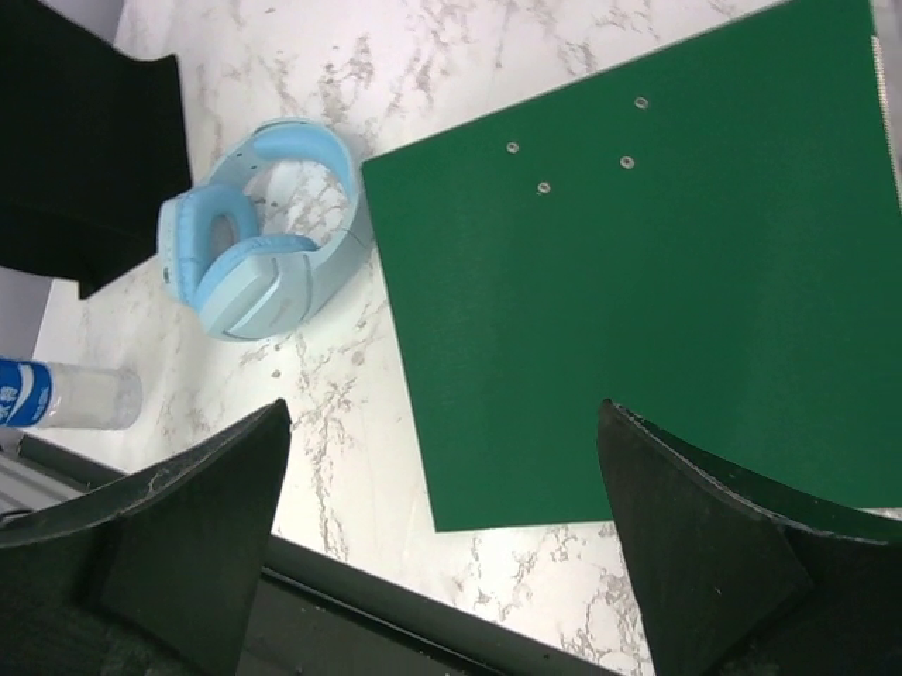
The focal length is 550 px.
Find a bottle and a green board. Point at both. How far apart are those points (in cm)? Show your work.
Bottle: pixel (42, 395), depth ≈ 50.9 cm
Green board: pixel (709, 285), depth ≈ 32.5 cm
Difference across the image ≈ 54.0 cm
Depth difference = 50.9 − 32.5 = 18.4 cm
Total distance = √(difference across the image² + depth difference²) = √(54.0² + 18.4²) = 57.0 cm
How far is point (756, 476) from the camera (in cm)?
9.1
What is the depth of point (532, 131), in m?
0.357
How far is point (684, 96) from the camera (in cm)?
31.9
